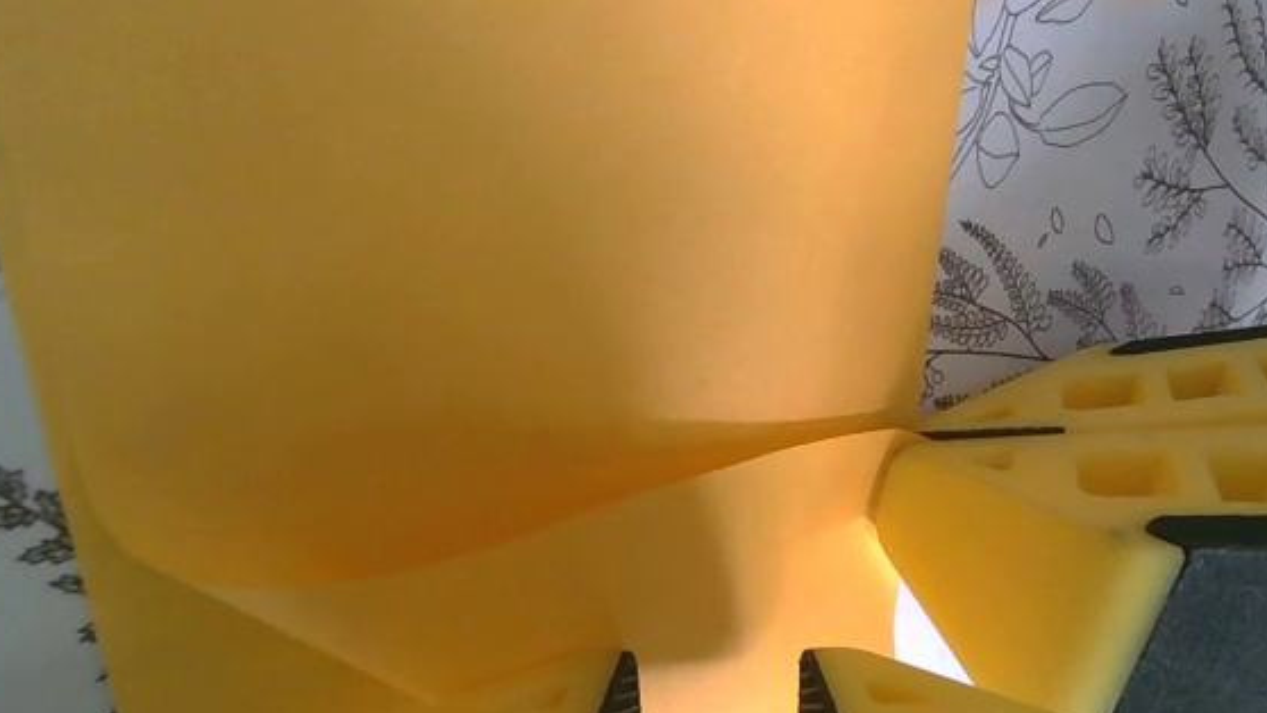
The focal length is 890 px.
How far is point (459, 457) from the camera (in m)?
0.087
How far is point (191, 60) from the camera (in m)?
0.066
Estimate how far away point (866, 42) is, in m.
0.100
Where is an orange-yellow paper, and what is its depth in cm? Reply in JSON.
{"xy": [464, 178], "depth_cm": 8.0}
